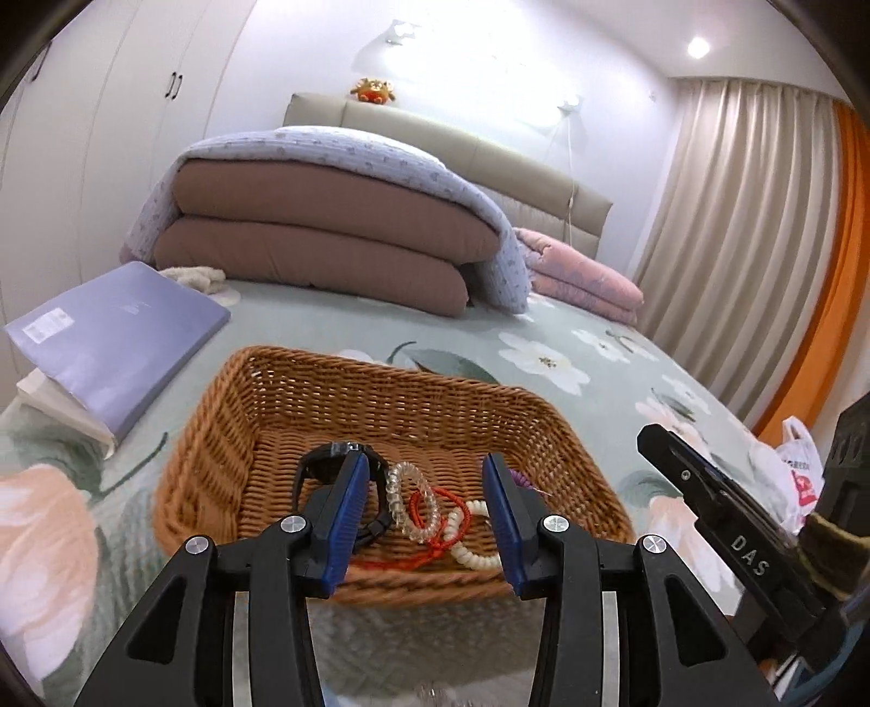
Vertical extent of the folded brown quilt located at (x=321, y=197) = 202 millimetres
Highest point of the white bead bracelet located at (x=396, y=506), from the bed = 55 millimetres
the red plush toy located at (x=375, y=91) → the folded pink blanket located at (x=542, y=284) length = 1260 millimetres
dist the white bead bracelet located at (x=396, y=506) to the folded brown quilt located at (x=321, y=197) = 500 millimetres
